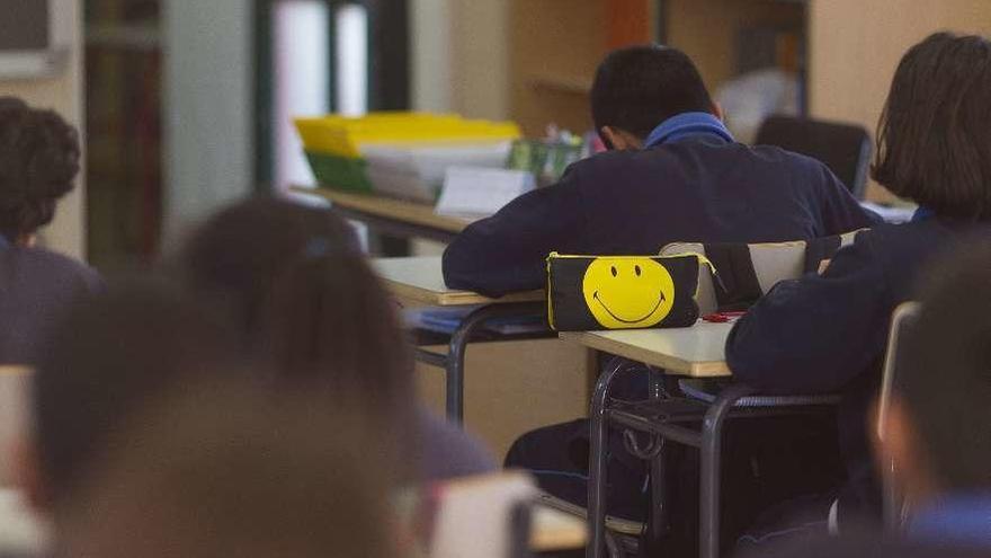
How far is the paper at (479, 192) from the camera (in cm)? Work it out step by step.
Edges: (442, 183), (534, 187)
Real span ≈ 22.9 cm
Span in pixels = sqrt((534 - 442)^2 + (187 - 183)^2) = 92 px
Focal length ≈ 3650 px
Depth = focal length * real span / span in pixels = 3650 * 22.9 / 92 = 908.5 cm
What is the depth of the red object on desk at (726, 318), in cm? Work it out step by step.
Edges: (701, 319), (741, 316)
Real span ≈ 6.8 cm
Span in pixels = sqrt((741 - 701)^2 + (319 - 316)^2) = 40 px
Depth = focal length * real span / span in pixels = 3650 * 6.8 / 40 = 620.5 cm
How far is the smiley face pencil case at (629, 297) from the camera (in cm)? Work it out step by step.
Edges: (547, 278), (711, 279)
Real span ≈ 26.7 cm
Span in pixels = sqrt((711 - 547)^2 + (279 - 278)^2) = 164 px
Depth = focal length * real span / span in pixels = 3650 * 26.7 / 164 = 594.2 cm
